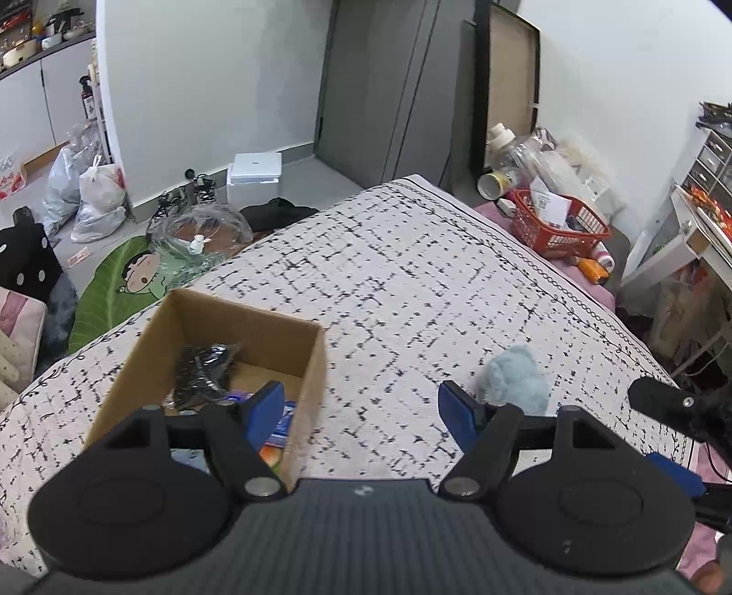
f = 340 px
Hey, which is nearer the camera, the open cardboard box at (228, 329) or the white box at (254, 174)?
The open cardboard box
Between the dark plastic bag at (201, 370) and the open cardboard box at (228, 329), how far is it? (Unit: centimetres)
~4.8 centimetres
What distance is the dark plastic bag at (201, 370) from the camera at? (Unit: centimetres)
~29.3 centimetres
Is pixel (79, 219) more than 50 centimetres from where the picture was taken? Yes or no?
Yes
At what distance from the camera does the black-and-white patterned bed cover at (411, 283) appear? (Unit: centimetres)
~45.1 centimetres
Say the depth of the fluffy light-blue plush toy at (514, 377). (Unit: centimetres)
~30.1 centimetres
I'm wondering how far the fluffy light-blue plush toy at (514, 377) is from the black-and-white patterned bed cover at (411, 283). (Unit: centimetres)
~19.7 centimetres
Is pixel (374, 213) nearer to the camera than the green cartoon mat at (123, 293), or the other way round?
Pixel (374, 213)
